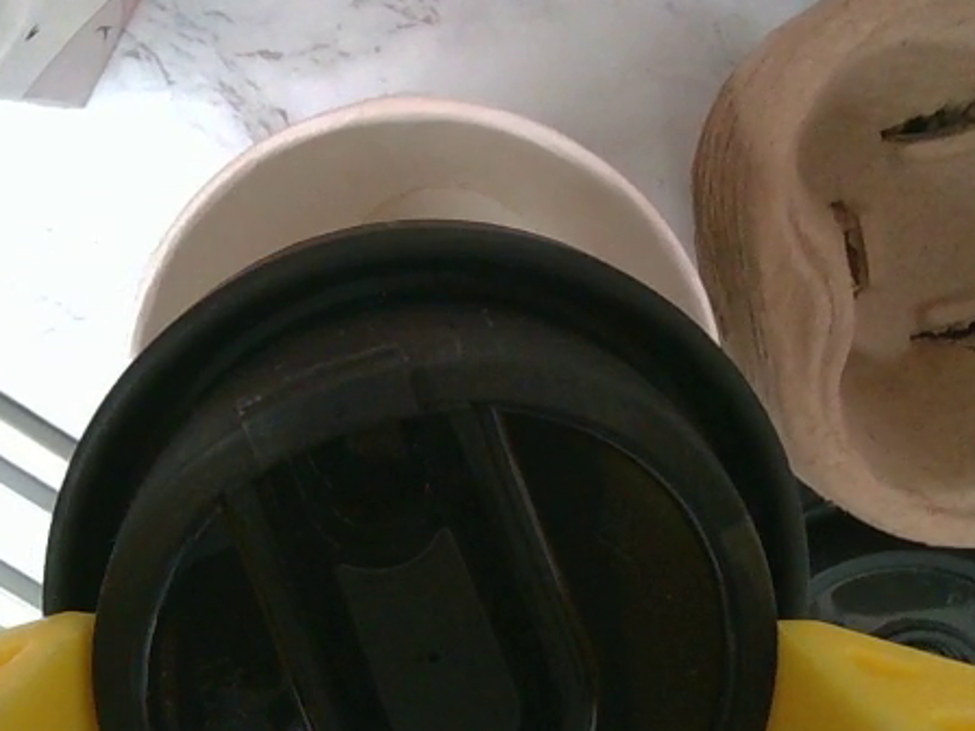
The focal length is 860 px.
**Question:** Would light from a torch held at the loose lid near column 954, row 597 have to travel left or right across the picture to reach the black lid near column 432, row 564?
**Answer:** left

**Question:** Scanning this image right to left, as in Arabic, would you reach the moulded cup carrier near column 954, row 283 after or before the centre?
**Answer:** before

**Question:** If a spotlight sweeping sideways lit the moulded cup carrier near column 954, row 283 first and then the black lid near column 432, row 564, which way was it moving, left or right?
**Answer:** left

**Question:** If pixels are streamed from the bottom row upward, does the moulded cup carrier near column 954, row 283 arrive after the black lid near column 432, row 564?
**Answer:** yes

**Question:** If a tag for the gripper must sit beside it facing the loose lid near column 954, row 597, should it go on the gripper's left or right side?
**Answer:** right

